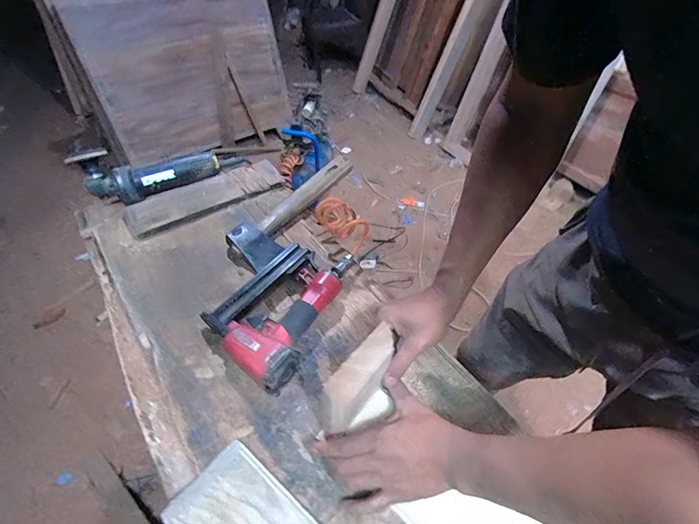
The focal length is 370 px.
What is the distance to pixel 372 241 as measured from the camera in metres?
1.70

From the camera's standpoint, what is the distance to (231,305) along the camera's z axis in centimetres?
58.0

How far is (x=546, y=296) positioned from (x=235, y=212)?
58.5 centimetres

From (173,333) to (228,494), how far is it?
0.854ft

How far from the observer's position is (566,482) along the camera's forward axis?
0.893ft

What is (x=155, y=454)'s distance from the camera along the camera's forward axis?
49.1 cm

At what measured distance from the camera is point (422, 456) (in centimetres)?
39.7

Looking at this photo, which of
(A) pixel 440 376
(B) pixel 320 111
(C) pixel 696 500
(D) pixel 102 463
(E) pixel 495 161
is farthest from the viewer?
(B) pixel 320 111

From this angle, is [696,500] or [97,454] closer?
[696,500]

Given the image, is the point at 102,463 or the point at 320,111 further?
the point at 320,111

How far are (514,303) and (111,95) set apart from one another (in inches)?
91.62

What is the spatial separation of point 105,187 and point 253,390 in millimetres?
548

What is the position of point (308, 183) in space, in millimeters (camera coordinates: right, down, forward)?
(-86, -163, 774)

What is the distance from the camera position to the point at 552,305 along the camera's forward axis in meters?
0.53

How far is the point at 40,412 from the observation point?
4.375 ft

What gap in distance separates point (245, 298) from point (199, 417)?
0.18 m

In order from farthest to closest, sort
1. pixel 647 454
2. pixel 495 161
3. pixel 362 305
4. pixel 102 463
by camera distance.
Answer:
pixel 102 463
pixel 362 305
pixel 495 161
pixel 647 454

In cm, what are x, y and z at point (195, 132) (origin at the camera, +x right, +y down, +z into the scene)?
(-100.7, -85.0, 243.6)

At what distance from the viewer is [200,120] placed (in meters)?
2.43

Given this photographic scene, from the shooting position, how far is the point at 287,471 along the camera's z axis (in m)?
0.46

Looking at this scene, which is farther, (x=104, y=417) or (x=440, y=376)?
(x=104, y=417)

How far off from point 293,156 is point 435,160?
116.7 cm

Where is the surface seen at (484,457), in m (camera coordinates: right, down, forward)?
(0.127, 0.183, 0.349)
